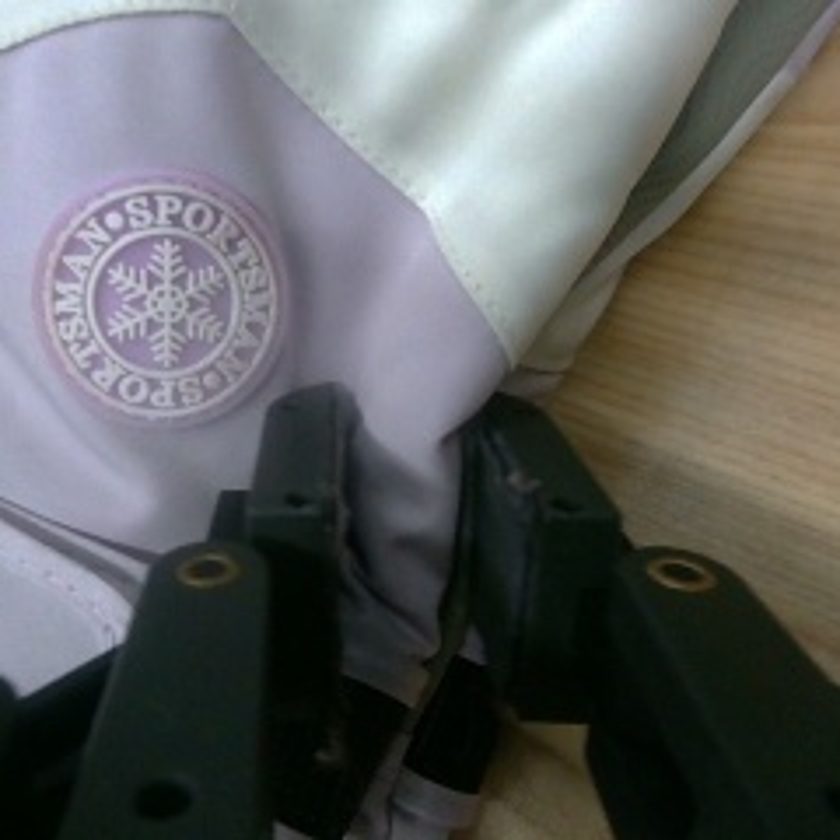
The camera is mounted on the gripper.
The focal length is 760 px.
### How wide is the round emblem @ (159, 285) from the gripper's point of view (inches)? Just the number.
1.1

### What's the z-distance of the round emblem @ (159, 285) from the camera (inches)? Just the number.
3.6

